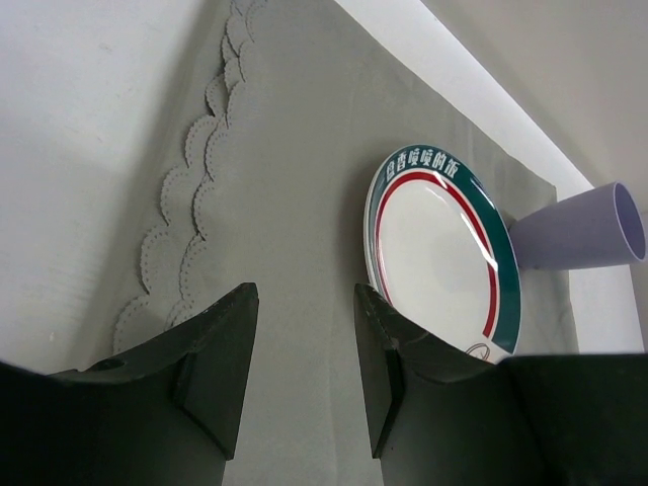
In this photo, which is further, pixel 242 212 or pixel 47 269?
pixel 242 212

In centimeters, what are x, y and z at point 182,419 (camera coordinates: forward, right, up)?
(7.1, -2.6, -3.1)

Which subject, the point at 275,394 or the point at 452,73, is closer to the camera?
the point at 275,394

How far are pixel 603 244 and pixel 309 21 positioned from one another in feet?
1.042

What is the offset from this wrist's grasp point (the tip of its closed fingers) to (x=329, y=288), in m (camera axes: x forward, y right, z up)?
(0.106, 0.008, -0.009)

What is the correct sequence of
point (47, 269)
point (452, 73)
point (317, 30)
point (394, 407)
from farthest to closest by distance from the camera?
point (452, 73)
point (317, 30)
point (47, 269)
point (394, 407)

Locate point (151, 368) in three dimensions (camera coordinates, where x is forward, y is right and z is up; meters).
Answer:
(0.072, -0.032, -0.022)

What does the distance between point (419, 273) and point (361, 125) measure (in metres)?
0.125

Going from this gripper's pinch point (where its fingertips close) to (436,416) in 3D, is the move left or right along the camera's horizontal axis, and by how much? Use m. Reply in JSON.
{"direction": "right", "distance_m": 0.021}

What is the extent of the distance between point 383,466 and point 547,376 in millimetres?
69

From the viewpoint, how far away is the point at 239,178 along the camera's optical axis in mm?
225

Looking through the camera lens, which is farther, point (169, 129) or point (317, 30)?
point (317, 30)

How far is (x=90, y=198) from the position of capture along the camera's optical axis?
18.7cm

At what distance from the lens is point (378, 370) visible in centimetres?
9.5

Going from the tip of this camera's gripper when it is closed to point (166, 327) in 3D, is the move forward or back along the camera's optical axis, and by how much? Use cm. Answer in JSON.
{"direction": "forward", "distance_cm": 2.8}

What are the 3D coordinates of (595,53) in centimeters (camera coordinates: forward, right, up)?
(49.2, 33.8, 24.6)

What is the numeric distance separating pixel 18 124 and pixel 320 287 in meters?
0.174

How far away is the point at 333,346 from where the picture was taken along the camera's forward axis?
9.72 inches

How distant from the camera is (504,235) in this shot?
1.239 feet

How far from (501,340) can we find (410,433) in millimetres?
313

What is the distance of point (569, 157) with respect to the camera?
65.0 centimetres

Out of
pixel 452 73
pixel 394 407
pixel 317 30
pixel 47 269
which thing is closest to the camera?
pixel 394 407

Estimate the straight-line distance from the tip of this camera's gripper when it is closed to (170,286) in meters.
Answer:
0.074

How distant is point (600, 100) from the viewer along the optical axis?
555 mm

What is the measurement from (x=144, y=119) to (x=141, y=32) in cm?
5.5

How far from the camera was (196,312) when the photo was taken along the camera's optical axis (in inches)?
7.53

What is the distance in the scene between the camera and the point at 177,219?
0.629 feet
